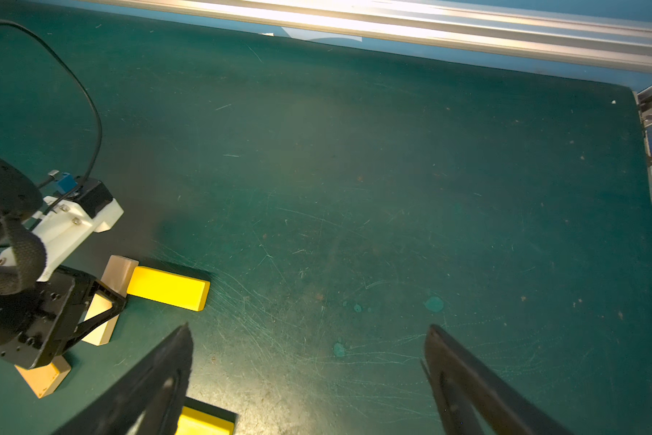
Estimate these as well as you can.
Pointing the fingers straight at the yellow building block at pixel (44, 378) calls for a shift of 28.6 centimetres to the left and 18.6 centimetres down.
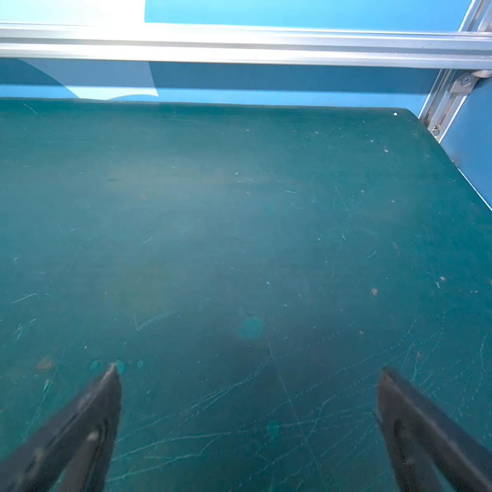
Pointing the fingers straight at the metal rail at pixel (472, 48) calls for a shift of 27.3 centimetres to the right and 13.1 centimetres up.
